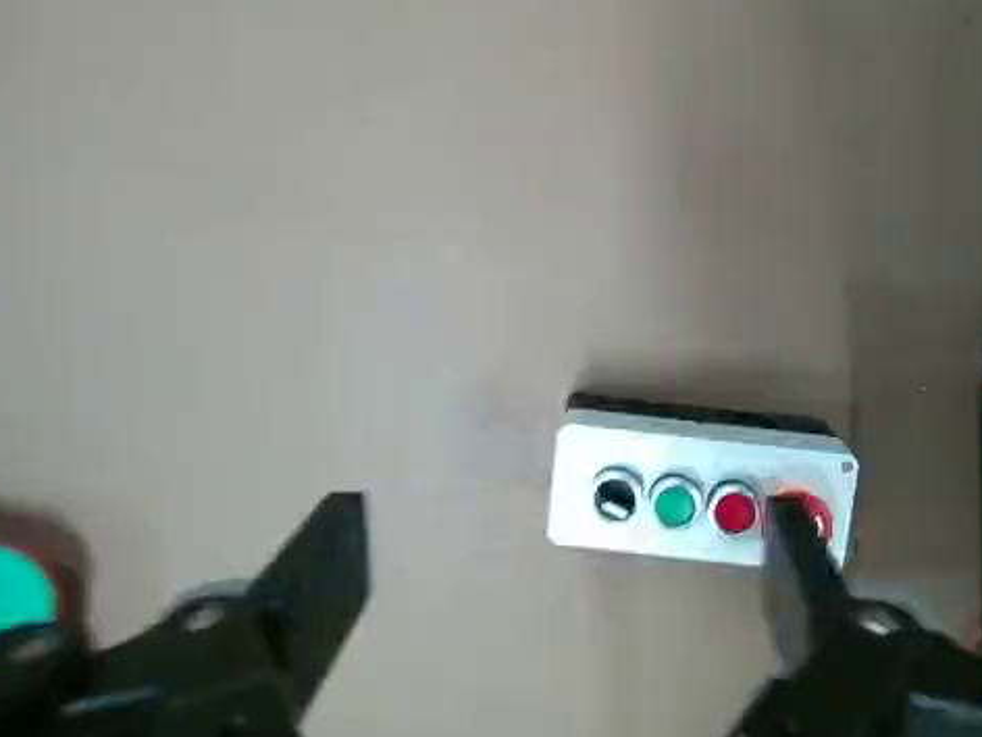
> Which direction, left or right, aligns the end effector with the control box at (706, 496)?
Right, that's it.
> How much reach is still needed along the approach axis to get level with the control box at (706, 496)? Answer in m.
Still 0.285 m.
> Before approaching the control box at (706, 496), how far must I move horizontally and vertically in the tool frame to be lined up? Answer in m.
It's 0.056 m to the right and 0.121 m down in the gripper's frame.
